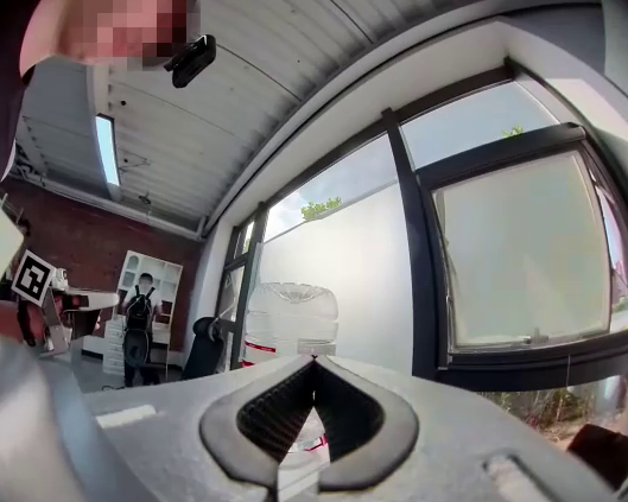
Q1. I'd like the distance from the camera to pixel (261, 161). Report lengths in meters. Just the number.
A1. 1.722

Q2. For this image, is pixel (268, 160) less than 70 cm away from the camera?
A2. No.

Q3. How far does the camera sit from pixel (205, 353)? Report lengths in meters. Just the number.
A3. 1.066

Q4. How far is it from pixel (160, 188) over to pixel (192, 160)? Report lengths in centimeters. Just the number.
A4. 103.5

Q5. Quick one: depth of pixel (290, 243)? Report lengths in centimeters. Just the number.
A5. 154.2

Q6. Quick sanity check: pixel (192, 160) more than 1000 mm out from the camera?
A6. Yes.

